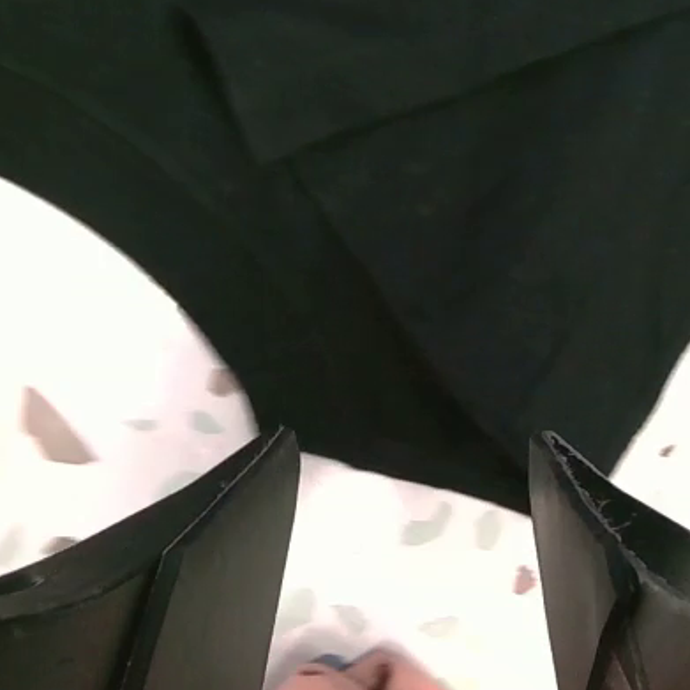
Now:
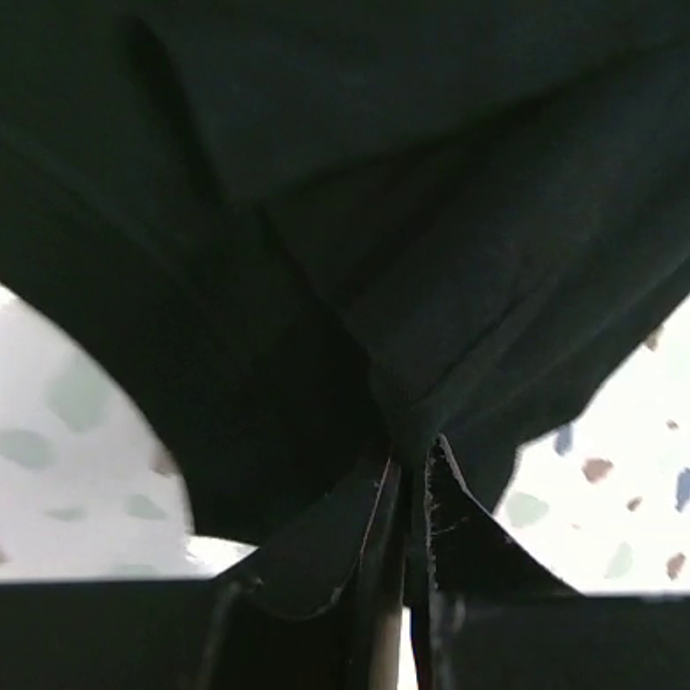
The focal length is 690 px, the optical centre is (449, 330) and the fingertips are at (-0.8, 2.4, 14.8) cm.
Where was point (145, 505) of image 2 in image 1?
[207, 421]
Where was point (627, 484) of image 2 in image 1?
[659, 431]
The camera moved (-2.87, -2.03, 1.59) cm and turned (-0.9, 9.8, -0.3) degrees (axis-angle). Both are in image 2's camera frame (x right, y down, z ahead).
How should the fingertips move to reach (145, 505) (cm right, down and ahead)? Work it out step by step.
Match in image 1: (207, 421)
Lens distortion: small
With the camera's turn undone = (207, 421) rotated by (0.9, -9.8, 0.3) degrees = (65, 415)
Parallax in y = 415 - 505 = -90 px
Pixels from centre = 415 - 330 = 85 px
Depth = (focal length · move down - pixels from centre · move ahead) / parallax = (690 · (-2.03) - 85 · 1.59) / (-90) = (-1400.7 - 135.15) / (-90) = -1535.85 / (-90) = 17.1 cm
Right of the camera = (x - centre x) · depth / focal length = (145 - 449) · 17.1 / 690 = -7.5 cm
Down from the camera = (y - centre y) · depth / focal length = (505 - 330) · 17.1 / 690 = 4.3 cm
From the fingertips = (right, down, depth) - fingertips = (-7.5, 4.3, 17.1) - (-0.8, 2.4, 14.8) = (-6.7, 1.9, 2.3) cm
Is that point where the fingertips would close? no
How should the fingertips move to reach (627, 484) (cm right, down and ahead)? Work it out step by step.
Match in image 1: (659, 431)
Lens distortion: small
With the camera's turn undone = (659, 431) rotated by (0.9, -9.8, 0.3) degrees = (534, 417)
Parallax in x = 534 - 627 = -93 px
Pixels from centre = 534 - 449 = 85 px
Depth = (focal length · move right - pixels from centre · move ahead) / parallax = (690 · (-2.87) - 85 · 1.59) / (-93) = (-1980.3 - 135.15) / (-93) = -2115.45 / (-93) = 22.7 cm
Right of the camera = (x - centre x) · depth / focal length = (627 - 449) · 22.7 / 690 = 5.9 cm
Down from the camera = (y - centre y) · depth / focal length = (484 - 330) · 22.7 / 690 = 5.1 cm
From the fingertips = (right, down, depth) - fingertips = (5.9, 5.1, 22.7) - (-0.8, 2.4, 14.8) = (6.7, 2.7, 7.9) cm
Is that point where the fingertips would close? no
